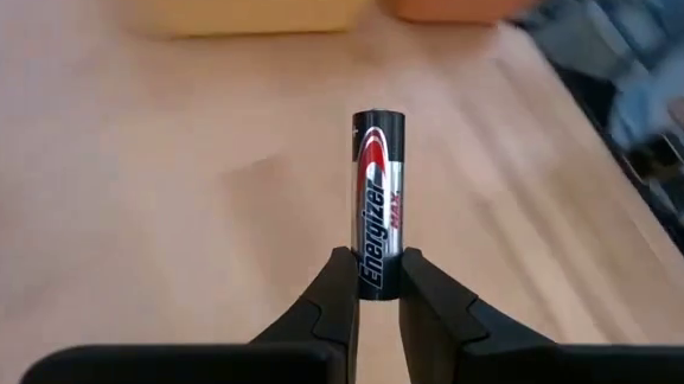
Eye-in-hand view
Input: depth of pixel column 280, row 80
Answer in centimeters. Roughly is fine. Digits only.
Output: 29
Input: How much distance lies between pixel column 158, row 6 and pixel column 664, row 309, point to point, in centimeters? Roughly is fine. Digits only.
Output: 50
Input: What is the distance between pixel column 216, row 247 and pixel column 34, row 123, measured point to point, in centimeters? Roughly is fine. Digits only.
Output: 12
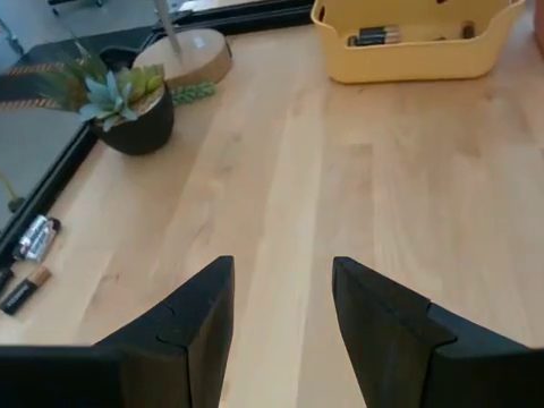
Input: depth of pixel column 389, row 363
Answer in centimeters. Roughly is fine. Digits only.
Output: 8
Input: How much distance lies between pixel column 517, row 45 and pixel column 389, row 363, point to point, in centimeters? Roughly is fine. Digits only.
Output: 48
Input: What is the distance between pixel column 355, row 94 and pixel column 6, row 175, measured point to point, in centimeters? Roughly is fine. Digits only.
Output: 227
